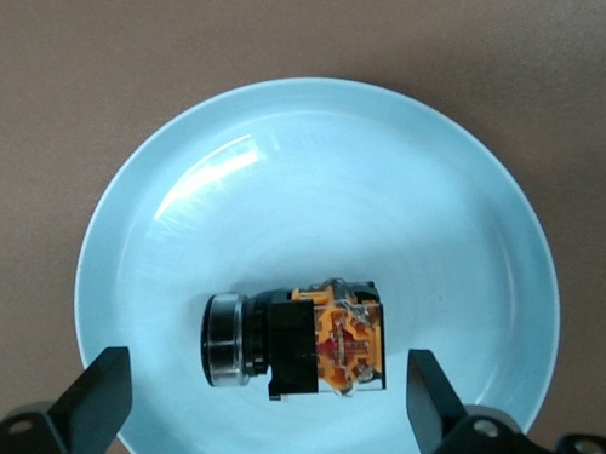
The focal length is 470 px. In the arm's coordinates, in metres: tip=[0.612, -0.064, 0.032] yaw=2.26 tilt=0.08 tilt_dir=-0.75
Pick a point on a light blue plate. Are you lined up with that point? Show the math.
Light blue plate: at (307, 168)
Spot straight below the gripper: (270, 370)
Gap right in the picture ≈ 0.013 m
Gap up in the picture ≈ 0.071 m
Picture right, in the arm's axes = (cos(yaw), sin(yaw)) = (cos(2.26), sin(2.26)) = (-0.636, 0.772)
Picture up, in the arm's axes = (-sin(yaw), cos(yaw)) = (-0.772, -0.636)
Move = gap right × picture right + gap up × picture up = 0.013 × (-0.636, 0.772) + 0.071 × (-0.772, -0.636) = (-0.063, -0.035) m
New position = tip + move = (0.612, -0.064) + (-0.063, -0.035) = (0.549, -0.099) m
Length of the move = √((-0.063)² + (-0.035)²) = 0.072 m
Lined up (within 0.02 m)? 0.072 ≥ 0.02, so no
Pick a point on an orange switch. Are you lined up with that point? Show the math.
Orange switch: at (295, 340)
Spot straight below the gripper: (270, 370)
Gap right in the picture ≈ 0.009 m
Gap up in the picture ≈ 0.011 m
Picture right, in the arm's axes = (cos(yaw), sin(yaw)) = (cos(2.26), sin(2.26)) = (-0.636, 0.772)
Picture up, in the arm's axes = (-sin(yaw), cos(yaw)) = (-0.772, -0.636)
Move = gap right × picture right + gap up × picture up = 0.009 × (-0.636, 0.772) + 0.011 × (-0.772, -0.636) = (-0.014, 0.000) m
New position = tip + move = (0.612, -0.064) + (-0.014, 0.000) = (0.598, -0.064) m
Length of the move = √((-0.014)² + 0.000²) = 0.014 m
Lined up (within 0.02 m)? 0.014 < 0.02, so yes
